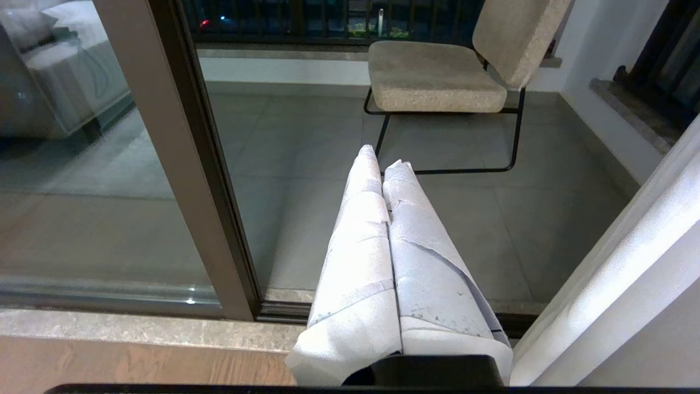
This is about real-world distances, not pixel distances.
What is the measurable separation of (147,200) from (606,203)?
1.90 m

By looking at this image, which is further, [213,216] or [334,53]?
[334,53]

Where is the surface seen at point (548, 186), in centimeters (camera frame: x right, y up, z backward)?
(85.7, 9.1, -154.6)

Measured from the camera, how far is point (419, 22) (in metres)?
2.05

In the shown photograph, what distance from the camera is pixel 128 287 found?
110.8 centimetres

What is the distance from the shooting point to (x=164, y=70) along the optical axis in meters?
0.56

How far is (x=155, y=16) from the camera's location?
51.5 centimetres

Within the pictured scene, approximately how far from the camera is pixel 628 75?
1592 mm

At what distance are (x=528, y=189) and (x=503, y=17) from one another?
74.3 cm

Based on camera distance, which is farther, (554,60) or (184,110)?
(554,60)

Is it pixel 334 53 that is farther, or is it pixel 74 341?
pixel 334 53

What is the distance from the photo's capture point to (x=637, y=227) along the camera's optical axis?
19.30 inches

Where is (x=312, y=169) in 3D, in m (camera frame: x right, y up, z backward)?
(-0.184, 0.169, -1.632)

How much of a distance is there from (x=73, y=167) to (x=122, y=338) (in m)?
0.99

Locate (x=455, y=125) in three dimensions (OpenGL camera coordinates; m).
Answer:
(0.547, 0.437, -1.891)

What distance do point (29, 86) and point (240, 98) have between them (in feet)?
3.13

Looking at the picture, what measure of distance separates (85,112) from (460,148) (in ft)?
5.74

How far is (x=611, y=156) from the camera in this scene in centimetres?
162.8

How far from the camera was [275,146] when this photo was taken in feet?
5.76

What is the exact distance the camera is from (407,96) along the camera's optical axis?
1.39 meters

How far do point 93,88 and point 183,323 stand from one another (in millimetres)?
1259

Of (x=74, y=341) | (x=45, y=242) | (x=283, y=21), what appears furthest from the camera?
(x=283, y=21)

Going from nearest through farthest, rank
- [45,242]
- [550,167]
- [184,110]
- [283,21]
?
1. [184,110]
2. [45,242]
3. [550,167]
4. [283,21]
